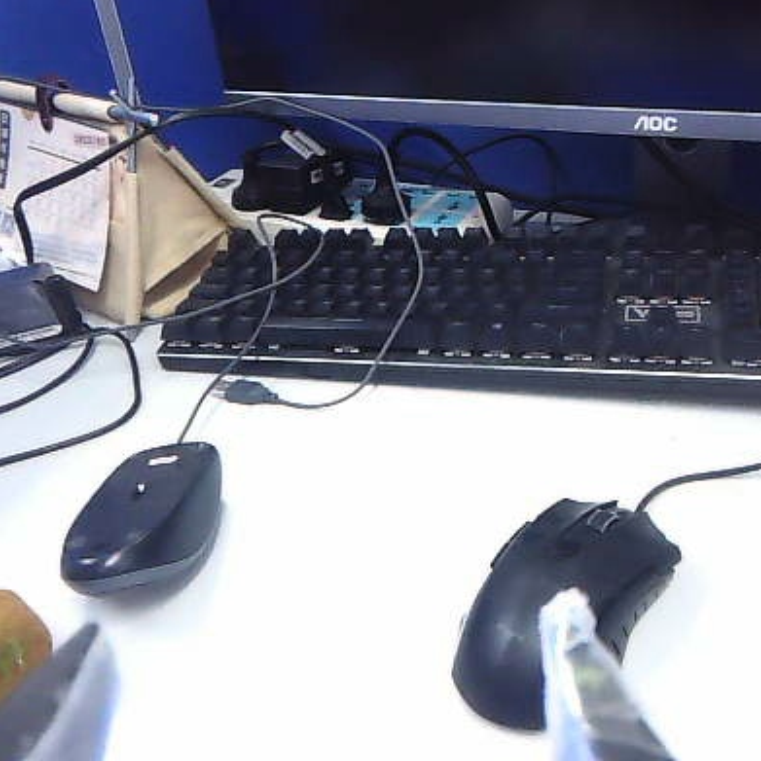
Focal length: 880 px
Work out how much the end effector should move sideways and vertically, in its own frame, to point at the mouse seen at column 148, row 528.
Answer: left by 113 mm, then down by 215 mm
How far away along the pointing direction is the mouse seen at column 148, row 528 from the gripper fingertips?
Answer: about 217 mm
